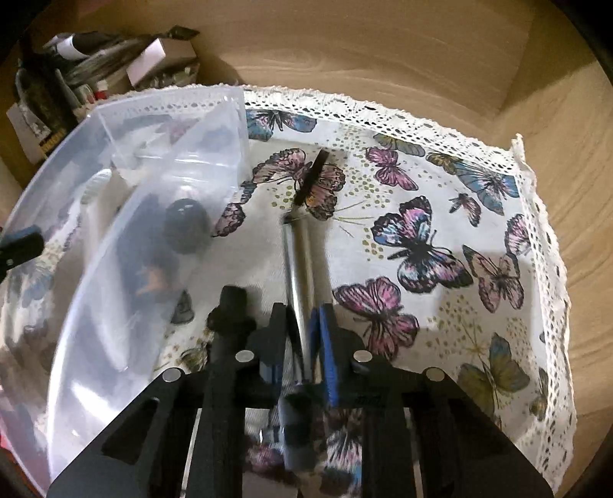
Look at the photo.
How far is pixel (339,166) from me, looking through this camera in cm?
Approximately 18.1 centimetres.

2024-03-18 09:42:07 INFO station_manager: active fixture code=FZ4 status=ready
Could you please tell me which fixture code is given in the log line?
The fixture code given in the log line is FZ4.

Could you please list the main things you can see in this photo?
I can see a patterned cloth with lace edging, a clear plastic container, a slim silver and black object, black gripper fingers, a wooden surface and some clutter in the top left corner.

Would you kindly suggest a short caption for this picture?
Gripper reaching over a butterfly-print cloth

Assess if the butterfly cloth at pixel (441,215) is at a larger distance from the camera than pixel (476,370).
Yes.

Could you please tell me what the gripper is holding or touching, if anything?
A slim silver and black object lies between the gripper's fingers, but it isn't clear whether they are touching it.

Tell me the distance from the camera to the shiny metal cylinder at pixel (301,261). Answer in cm.
Approximately 12.5 centimetres.

